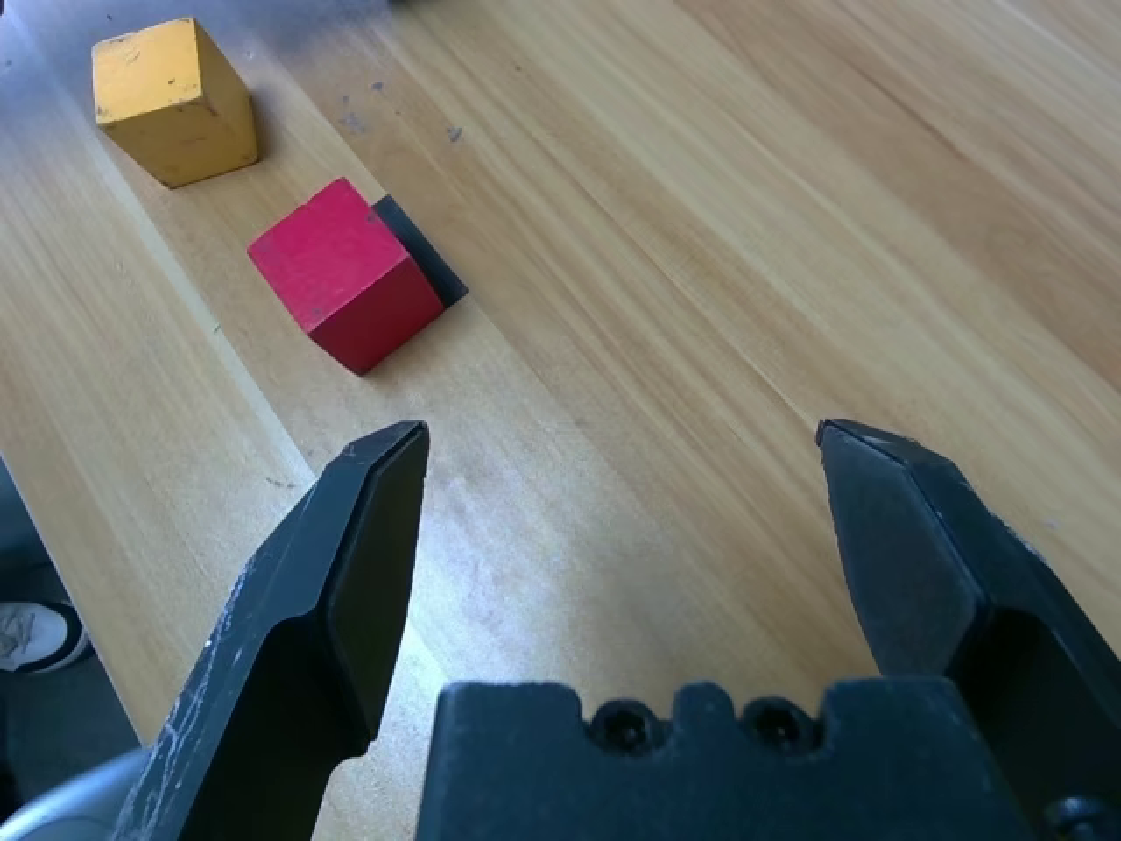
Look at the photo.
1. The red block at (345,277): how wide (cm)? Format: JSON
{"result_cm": 5.4}
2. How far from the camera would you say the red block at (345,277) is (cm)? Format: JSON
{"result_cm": 21.0}
